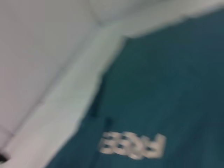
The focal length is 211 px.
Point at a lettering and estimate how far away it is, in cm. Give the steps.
Location: (132, 144)
Endpoints: (131, 158), (133, 132)
Span in pixels = sqrt((133 - 131)**2 + (158 - 132)**2) = 26 px
Actual span ~ 5.5 cm
Distance from the camera = focal length * actual span / span in pixels = 211 * 5.5 / 26 = 44.6 cm
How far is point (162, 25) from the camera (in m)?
0.717
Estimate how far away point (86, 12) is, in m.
1.261
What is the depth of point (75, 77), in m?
0.877
